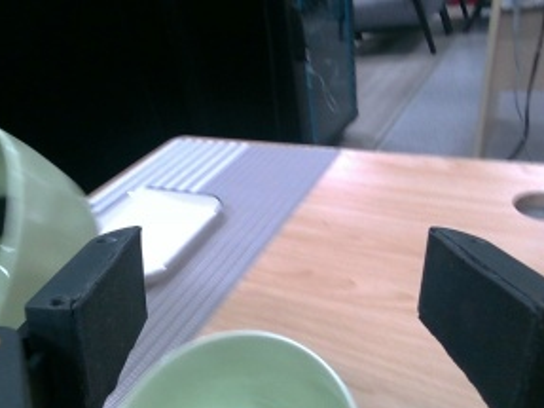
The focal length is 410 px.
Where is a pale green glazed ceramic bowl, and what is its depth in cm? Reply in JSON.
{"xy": [243, 395], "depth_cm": 24.2}
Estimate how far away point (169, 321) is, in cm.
36.6
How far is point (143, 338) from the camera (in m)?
0.355
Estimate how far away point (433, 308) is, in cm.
9.3
